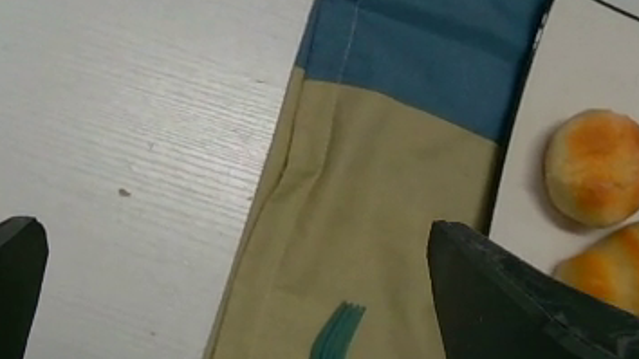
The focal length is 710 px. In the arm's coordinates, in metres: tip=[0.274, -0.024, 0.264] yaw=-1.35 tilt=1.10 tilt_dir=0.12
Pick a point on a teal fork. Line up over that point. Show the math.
Teal fork: pixel (327, 358)
Where the gripper would land: (163, 277)
Error right in the image: about 0.092 m
Error up in the image: about -0.044 m
Image right, in the arm's axes = (cos(yaw), sin(yaw)) = (cos(-1.35), sin(-1.35)) = (0.219, -0.976)
Image up, in the arm's axes = (-sin(yaw), cos(yaw)) = (0.976, 0.219)
Move = error right * image right + error up * image up = 0.092 * (0.219, -0.976) + (-0.044) * (0.976, 0.219) = (-0.023, -0.099) m
Goal = tip + move = (0.274, -0.024) + (-0.023, -0.099) = (0.251, -0.123) m
Length of the move = sqrt((-0.023)^2 + (-0.099)^2) = 0.102 m
Already lined up (within 0.02 m)? 0.102 >= 0.02, so no
